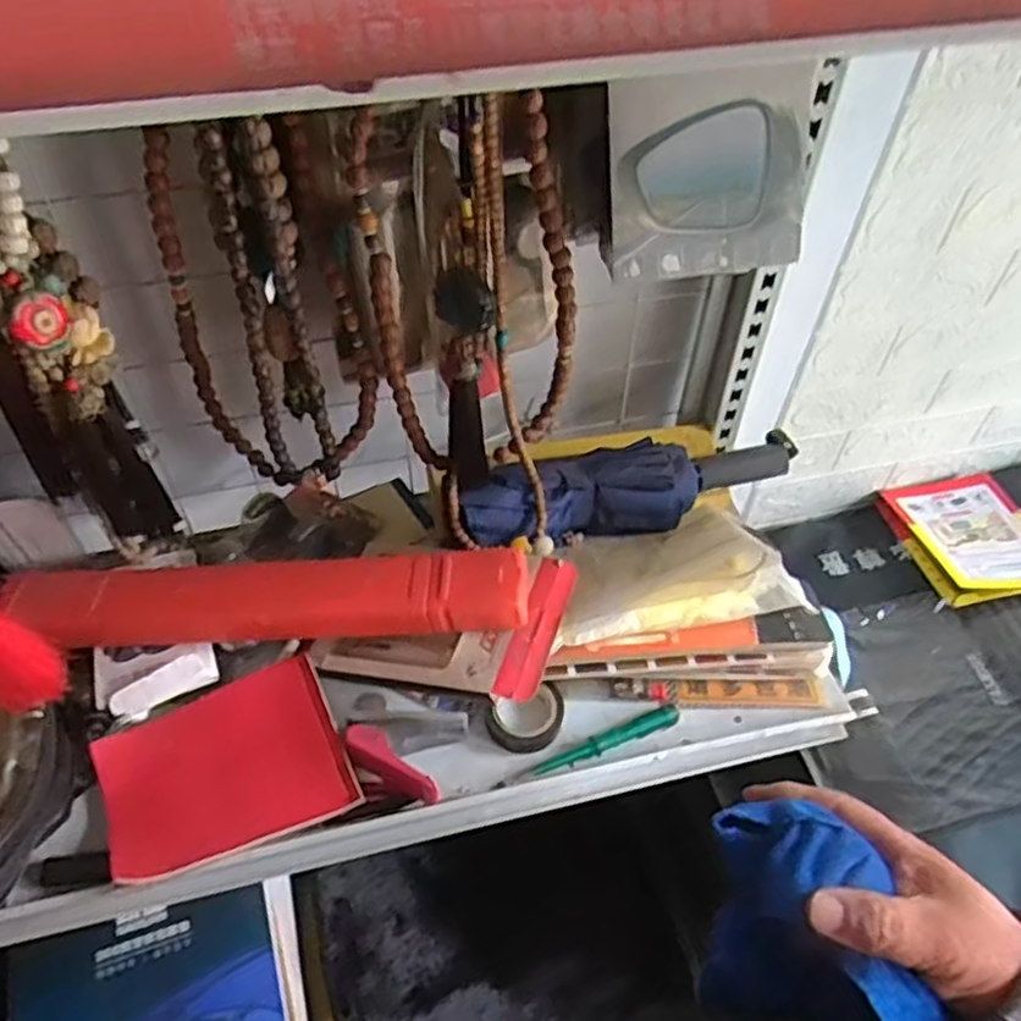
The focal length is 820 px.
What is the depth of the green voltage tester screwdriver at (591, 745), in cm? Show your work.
Opposite edges: (521, 776), (679, 710)
Physical span across the line of sight ≈ 13.4 cm
Apparent span = √((679 − 521)² + (776 − 710)²) = 171 px
Distance = focal length × physical span / apparent span = 820 × 13.4 / 171 = 64.3 cm
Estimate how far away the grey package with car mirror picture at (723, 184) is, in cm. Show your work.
Opposite edges: (710, 69), (709, 275)
Physical span across the line of sight ≈ 12.3 cm
Apparent span = √((710 − 709)² + (275 − 69)²) = 206 px
Distance = focal length × physical span / apparent span = 820 × 12.3 / 206 = 49.0 cm
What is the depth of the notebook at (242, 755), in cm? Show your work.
Opposite edges: (106, 827), (339, 735)
Physical span across the line of sight ≈ 18.5 cm
Apparent span = √((339 − 106)² + (827 − 735)²) = 251 px
Distance = focal length × physical span / apparent span = 820 × 18.5 / 251 = 60.4 cm
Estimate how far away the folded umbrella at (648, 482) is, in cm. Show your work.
Opposite edges: (460, 507), (790, 467)
Physical span across the line of sight ≈ 30.2 cm
Apparent span = √((790 − 460)² + (507 − 467)²) = 332 px
Distance = focal length × physical span / apparent span = 820 × 30.2 / 332 = 74.6 cm
